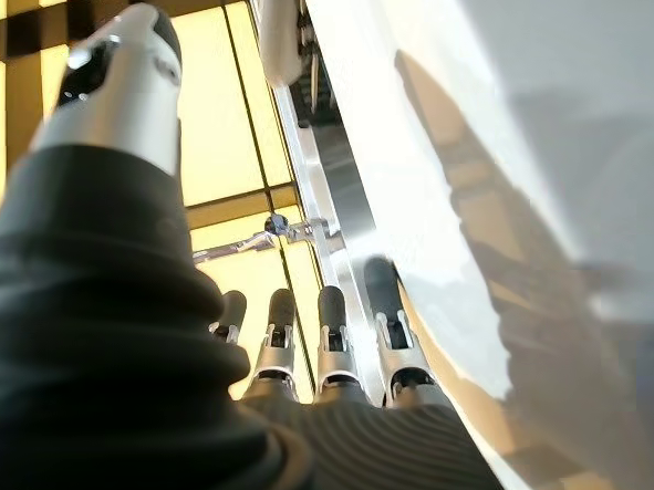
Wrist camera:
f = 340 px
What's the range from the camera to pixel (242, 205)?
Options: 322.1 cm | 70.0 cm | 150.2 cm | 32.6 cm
70.0 cm
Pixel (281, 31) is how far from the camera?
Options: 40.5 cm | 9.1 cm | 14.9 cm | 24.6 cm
40.5 cm
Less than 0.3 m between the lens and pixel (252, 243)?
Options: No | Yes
No
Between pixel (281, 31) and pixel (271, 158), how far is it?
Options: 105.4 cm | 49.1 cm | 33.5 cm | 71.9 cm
33.5 cm
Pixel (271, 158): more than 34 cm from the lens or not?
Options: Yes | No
Yes
